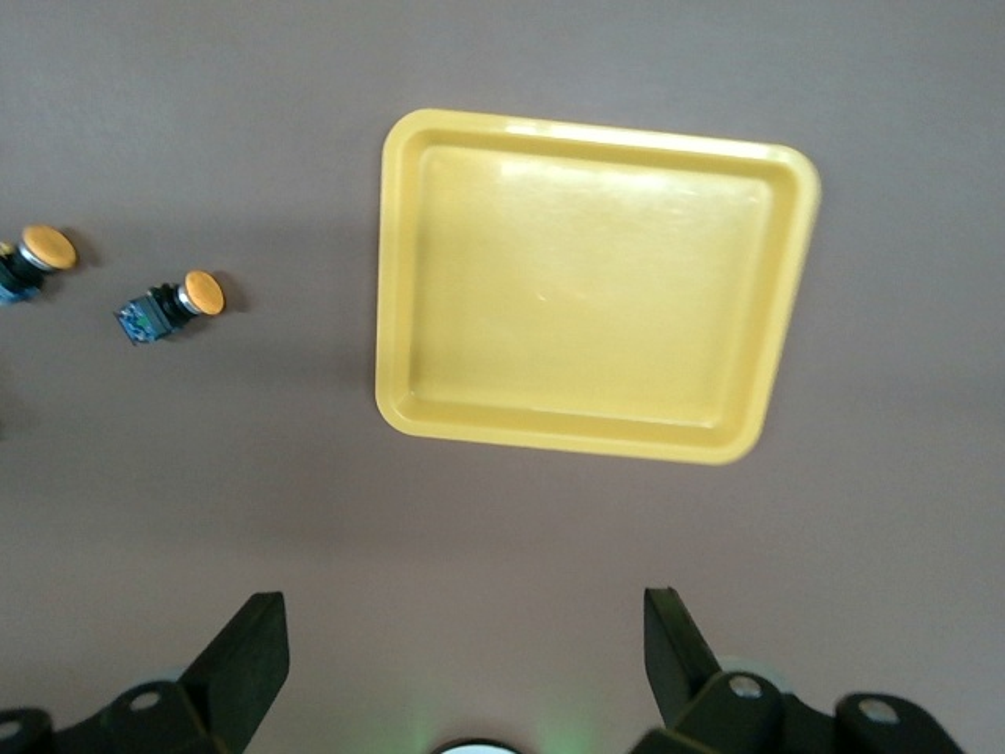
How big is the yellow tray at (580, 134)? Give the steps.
True size ≈ 33.6 cm
Opposite edges: (378, 268), (792, 310)
Apparent size = √((792 − 378)² + (310 − 268)²) = 416 px
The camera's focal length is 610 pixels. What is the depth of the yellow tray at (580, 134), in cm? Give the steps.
Distance from the camera = focal length × true size ÷ apparent size = 610 × 33.6 ÷ 416 = 49.3 cm
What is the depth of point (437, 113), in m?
0.450
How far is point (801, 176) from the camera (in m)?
0.456
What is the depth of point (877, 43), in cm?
44.9
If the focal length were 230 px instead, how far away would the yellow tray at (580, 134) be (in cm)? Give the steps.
Distance from the camera = focal length × true size ÷ apparent size = 230 × 33.6 ÷ 416 = 18.6 cm
